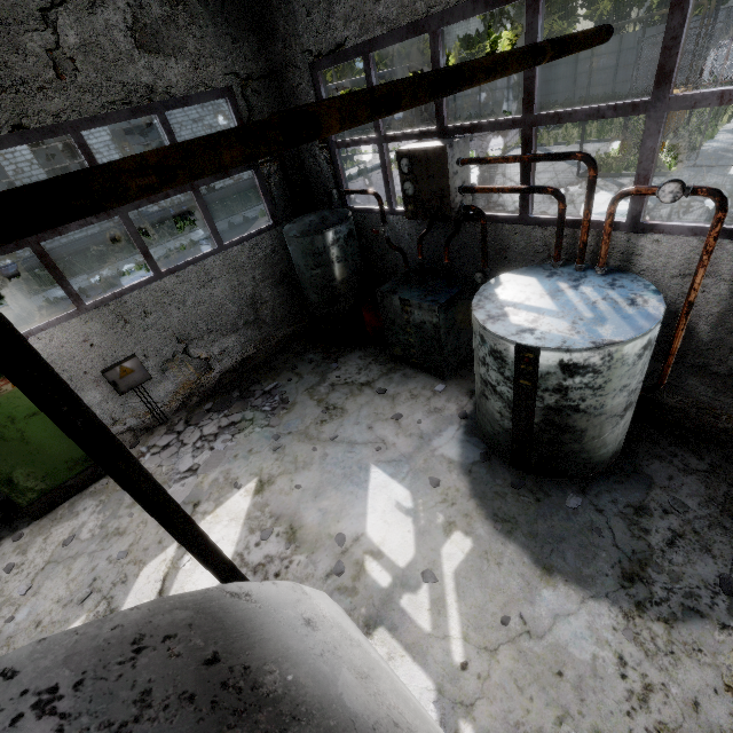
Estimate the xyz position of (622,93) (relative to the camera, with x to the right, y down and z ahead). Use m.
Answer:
(18.80, -20.07, 26.92)

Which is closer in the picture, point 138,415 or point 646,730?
point 646,730

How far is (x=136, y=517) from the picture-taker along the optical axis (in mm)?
5863

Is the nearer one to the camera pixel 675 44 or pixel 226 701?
pixel 226 701

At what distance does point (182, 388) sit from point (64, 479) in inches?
96.0

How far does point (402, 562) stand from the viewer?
4.45 metres

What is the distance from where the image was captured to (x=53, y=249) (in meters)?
20.8

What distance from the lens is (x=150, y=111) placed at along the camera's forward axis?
5934 mm

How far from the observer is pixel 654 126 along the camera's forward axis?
3684 mm

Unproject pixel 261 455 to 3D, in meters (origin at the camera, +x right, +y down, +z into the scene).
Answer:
(-1.82, 1.54, 6.35)

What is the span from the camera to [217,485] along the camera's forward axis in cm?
603

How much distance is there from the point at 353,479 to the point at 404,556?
1.39 metres

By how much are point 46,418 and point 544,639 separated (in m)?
7.51

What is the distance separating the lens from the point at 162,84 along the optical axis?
5.89m

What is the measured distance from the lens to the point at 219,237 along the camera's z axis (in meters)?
7.28

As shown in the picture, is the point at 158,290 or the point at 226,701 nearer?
the point at 226,701

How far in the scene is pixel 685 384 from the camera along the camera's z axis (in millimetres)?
4766

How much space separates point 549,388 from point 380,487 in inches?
106

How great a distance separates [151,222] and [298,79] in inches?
795

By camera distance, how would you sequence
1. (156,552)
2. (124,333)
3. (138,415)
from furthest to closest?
(138,415) → (124,333) → (156,552)

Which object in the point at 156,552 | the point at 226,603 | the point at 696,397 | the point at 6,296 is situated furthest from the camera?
the point at 6,296

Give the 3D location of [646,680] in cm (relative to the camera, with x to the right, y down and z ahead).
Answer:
(247, 277, 323)

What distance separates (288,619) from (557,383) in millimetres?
3429
